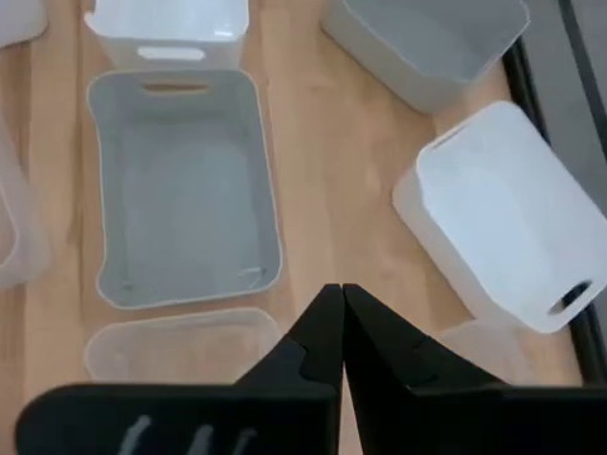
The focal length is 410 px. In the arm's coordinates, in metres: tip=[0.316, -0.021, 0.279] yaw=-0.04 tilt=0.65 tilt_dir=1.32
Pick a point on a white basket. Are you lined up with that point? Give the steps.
White basket: pixel (521, 242)
Spot straight below the gripper: (266, 330)
Error right in the picture ≈ 0.273 m
Error up in the picture ≈ 0.094 m
Picture right, in the arm's axes = (cos(yaw), sin(yaw)) = (cos(-0.04), sin(-0.04)) = (0.999, -0.040)
Picture up, in the arm's axes = (-sin(yaw), cos(yaw)) = (0.040, 0.999)
Move = error right · picture right + error up · picture up = 0.273 · (0.999, -0.040) + 0.094 · (0.040, 0.999) = (0.276, 0.083) m
New position = tip + move = (0.316, -0.021) + (0.276, 0.083) = (0.592, 0.062) m
Length of the move = √(0.276² + 0.083²) = 0.288 m
Lined up (within 0.02 m)? 0.288 ≥ 0.02, so no
